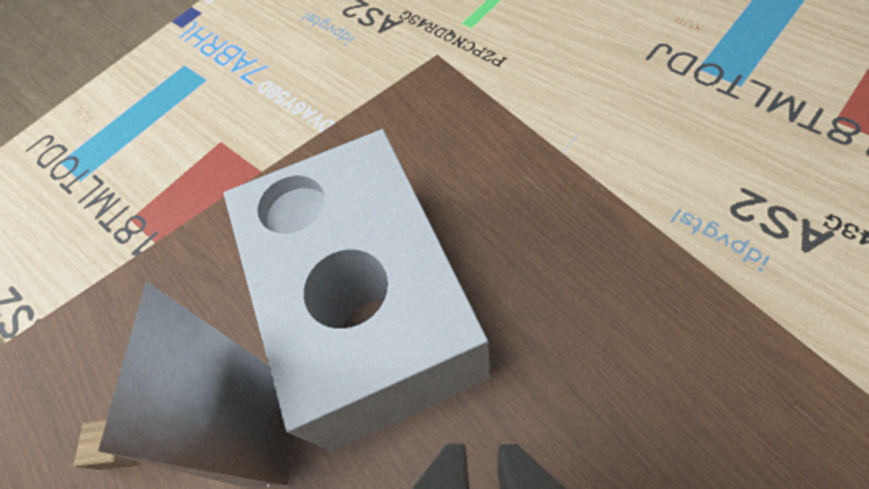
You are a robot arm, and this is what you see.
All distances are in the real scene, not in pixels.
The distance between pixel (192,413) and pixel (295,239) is 10 cm.
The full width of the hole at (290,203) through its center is 4 cm.
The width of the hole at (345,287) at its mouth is 4 cm.
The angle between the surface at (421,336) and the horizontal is 0°.
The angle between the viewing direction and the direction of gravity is 29°.
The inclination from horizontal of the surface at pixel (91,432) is 0°.
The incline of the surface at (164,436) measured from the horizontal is 90°.
